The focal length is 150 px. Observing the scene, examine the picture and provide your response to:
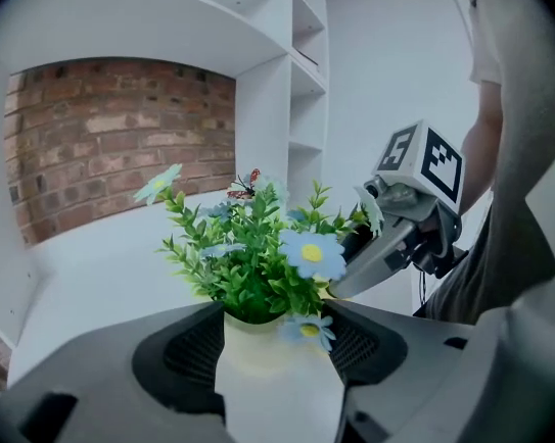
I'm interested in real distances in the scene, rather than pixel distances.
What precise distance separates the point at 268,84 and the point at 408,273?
620 mm

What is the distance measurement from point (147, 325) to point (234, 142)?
70.4 centimetres

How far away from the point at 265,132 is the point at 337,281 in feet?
1.526

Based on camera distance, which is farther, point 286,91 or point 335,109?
point 335,109

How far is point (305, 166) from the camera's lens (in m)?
0.689

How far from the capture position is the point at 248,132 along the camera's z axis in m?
0.481

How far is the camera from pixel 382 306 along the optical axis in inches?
7.63

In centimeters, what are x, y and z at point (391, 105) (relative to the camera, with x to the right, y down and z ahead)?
(42.6, -43.3, 42.2)

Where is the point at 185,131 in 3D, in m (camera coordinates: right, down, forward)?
(-0.316, -0.318, 0.445)

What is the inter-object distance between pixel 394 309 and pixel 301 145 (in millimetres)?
519

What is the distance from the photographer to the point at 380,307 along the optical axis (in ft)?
0.632

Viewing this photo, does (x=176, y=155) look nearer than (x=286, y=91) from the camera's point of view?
No

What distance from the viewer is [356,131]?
0.528 metres

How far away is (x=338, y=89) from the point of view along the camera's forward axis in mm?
508

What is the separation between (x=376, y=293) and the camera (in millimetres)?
220

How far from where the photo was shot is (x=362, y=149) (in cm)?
53.8

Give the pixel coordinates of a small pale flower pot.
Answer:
(269, 345)
